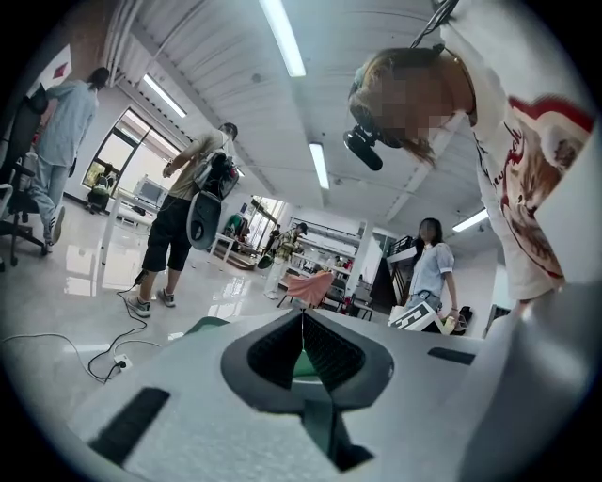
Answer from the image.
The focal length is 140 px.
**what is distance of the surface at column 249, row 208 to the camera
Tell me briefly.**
Somewhere near 5.19 m.

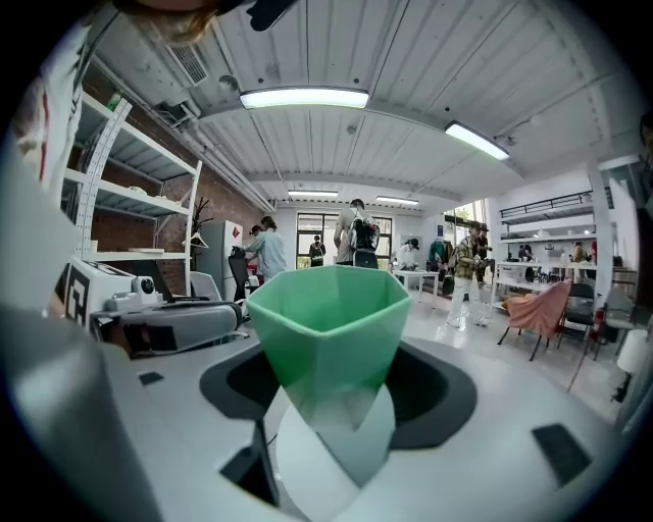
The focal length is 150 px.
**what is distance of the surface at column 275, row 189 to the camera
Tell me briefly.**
Somewhere near 3.93 m.

